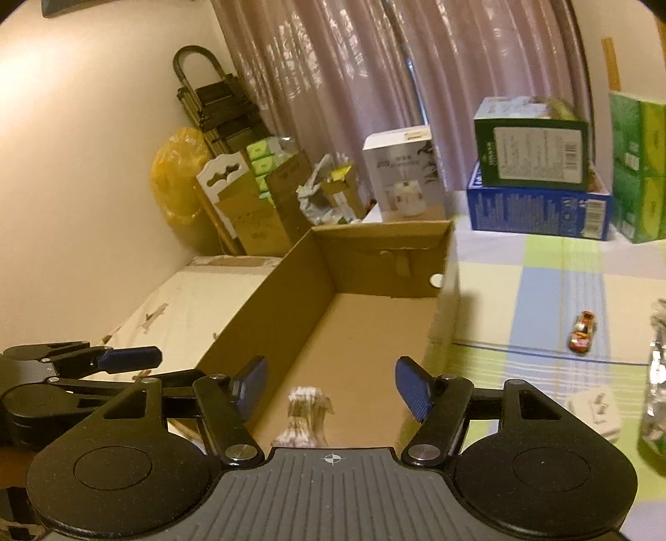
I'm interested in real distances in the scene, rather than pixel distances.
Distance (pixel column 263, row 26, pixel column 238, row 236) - 1.29 m
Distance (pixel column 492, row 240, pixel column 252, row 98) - 1.86 m
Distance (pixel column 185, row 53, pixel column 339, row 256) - 1.86 m
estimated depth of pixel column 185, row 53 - 1.33 m
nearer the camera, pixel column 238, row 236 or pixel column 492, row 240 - pixel column 492, row 240
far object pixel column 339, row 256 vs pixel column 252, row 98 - pixel column 252, row 98
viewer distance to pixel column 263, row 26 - 1.30 m
